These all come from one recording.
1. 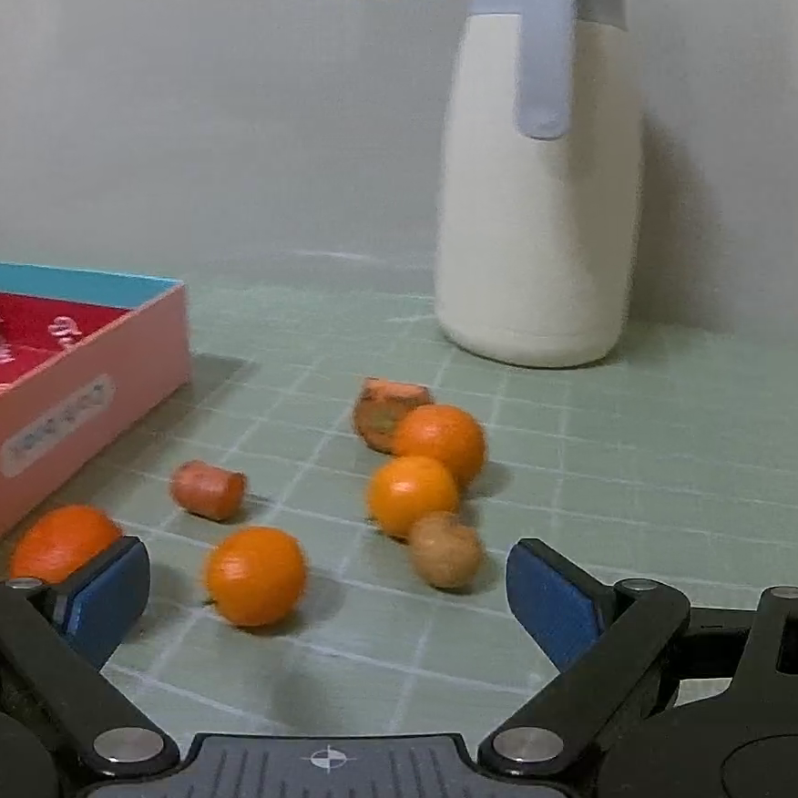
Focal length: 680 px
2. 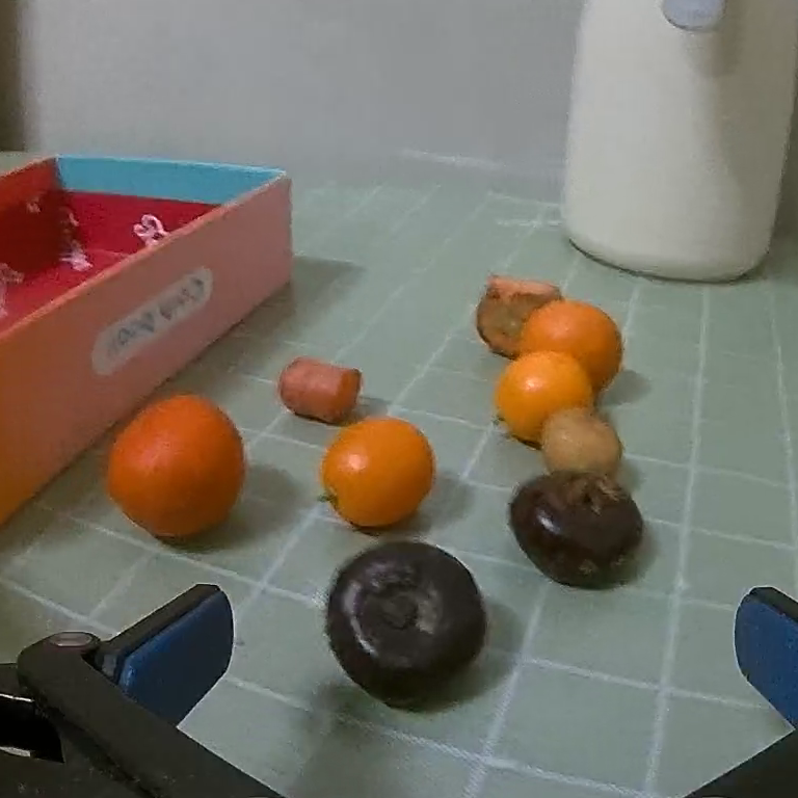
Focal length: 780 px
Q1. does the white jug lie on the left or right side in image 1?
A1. Right.

